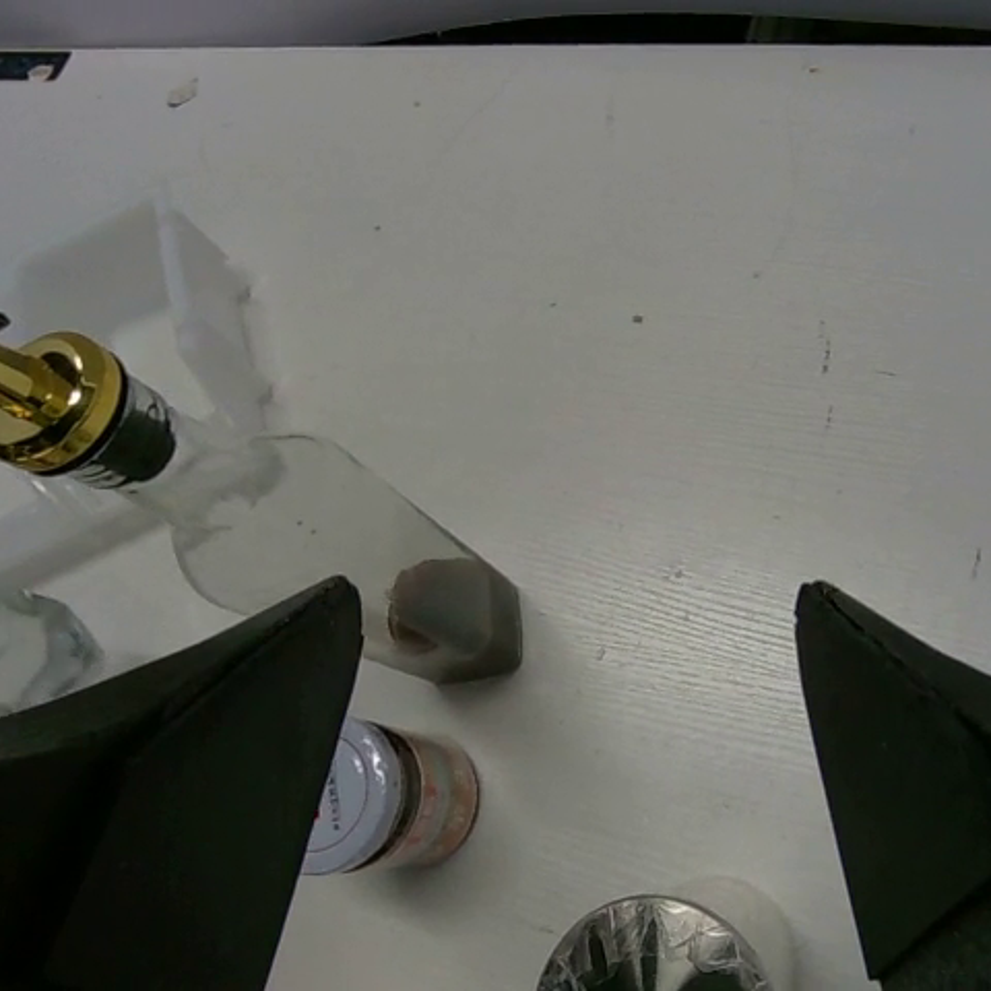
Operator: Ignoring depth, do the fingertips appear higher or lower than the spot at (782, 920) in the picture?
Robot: higher
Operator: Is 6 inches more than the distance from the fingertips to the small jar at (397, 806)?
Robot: no
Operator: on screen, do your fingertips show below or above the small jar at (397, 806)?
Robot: above
